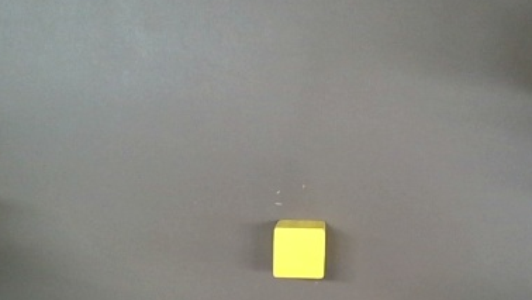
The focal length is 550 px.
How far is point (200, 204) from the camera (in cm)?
57.5
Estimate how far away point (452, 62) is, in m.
0.544
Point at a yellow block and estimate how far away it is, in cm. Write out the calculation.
Position in the image: (297, 237)
Endpoints: (299, 220), (299, 278)
Size in the image = 278 − 220 = 58 px
Physical size ≈ 5.6 cm
Depth = focal length × physical size ÷ size in the image = 550 × 5.6 ÷ 58 = 53.1 cm
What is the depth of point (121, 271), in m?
0.588
